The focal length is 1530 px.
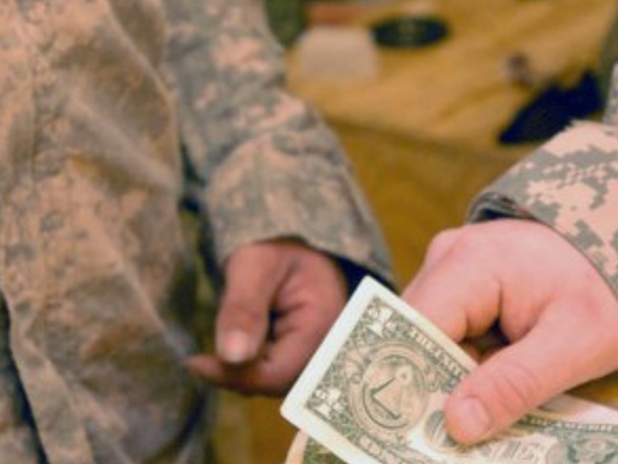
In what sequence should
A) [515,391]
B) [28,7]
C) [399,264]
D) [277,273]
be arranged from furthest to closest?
[399,264]
[277,273]
[28,7]
[515,391]

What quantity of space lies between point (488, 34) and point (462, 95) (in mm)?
260

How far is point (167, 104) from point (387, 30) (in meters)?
1.08

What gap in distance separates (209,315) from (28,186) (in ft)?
3.21

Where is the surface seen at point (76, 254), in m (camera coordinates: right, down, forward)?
(-0.17, 0.02, 1.12)

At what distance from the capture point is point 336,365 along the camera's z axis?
904 millimetres

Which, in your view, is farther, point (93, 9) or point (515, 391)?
point (93, 9)

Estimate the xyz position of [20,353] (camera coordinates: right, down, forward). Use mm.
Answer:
(-204, 86, 1079)

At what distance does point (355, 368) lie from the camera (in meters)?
0.91

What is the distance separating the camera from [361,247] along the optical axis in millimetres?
1272

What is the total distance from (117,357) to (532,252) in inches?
14.9

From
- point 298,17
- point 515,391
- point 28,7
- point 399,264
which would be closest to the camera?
point 515,391

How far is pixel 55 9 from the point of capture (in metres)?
1.06

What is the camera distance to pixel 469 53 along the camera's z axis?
2.15 meters

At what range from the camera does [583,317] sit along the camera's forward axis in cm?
92

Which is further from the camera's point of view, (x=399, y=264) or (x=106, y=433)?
(x=399, y=264)

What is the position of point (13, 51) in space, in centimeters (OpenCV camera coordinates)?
(-20, -12, 104)

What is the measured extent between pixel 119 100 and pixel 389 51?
1083mm

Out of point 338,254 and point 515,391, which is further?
point 338,254

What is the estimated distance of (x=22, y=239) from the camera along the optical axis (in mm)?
1072

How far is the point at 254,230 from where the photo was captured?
1.24 m

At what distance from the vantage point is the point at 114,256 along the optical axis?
1.15 m

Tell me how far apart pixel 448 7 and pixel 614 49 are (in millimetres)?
623
